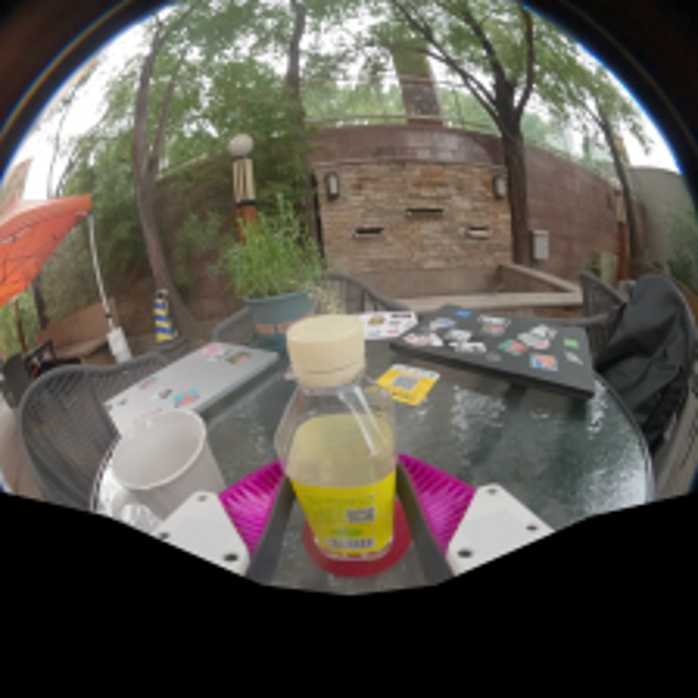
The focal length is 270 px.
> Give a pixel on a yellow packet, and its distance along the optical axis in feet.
(409, 384), 1.2 feet
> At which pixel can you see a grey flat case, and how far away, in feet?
(194, 381), 1.3 feet
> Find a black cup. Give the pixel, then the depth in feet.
not in the image
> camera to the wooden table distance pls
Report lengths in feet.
not visible
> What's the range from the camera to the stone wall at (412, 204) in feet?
9.6 feet
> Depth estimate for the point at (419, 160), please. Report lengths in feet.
8.9 feet
